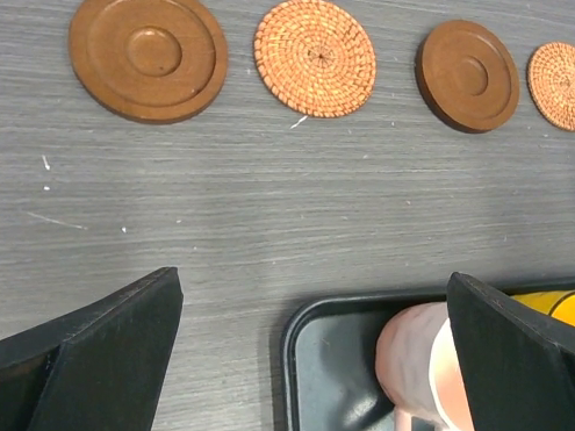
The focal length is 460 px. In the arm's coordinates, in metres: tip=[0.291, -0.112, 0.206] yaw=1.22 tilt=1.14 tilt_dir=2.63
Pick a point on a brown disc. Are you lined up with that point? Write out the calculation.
Brown disc: at (148, 45)
Spot straight below the gripper: (226, 306)
Error right in the picture ≈ -0.071 m
Error up in the picture ≈ 0.184 m
Picture right, in the arm's axes = (cos(yaw), sin(yaw)) = (cos(1.22), sin(1.22)) = (0.344, 0.939)
Picture up, in the arm's axes = (-sin(yaw), cos(yaw)) = (-0.939, 0.344)
Move = error right × picture right + error up × picture up = -0.071 × (0.344, 0.939) + 0.184 × (-0.939, 0.344) = (-0.197, -0.003) m
New position = tip + move = (0.291, -0.112) + (-0.197, -0.003) = (0.094, -0.115) m
Length of the move = √((-0.197)² + (-0.003)²) = 0.197 m
Lined up (within 0.02 m)? 0.197 ≥ 0.02, so no
